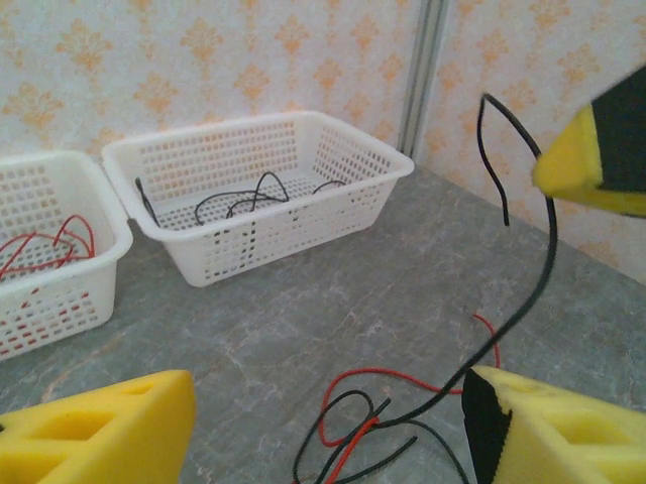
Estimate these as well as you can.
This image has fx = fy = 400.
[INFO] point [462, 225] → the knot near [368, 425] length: 37.1 cm.
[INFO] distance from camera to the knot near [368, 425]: 33.1 cm.
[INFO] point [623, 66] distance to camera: 51.3 cm.
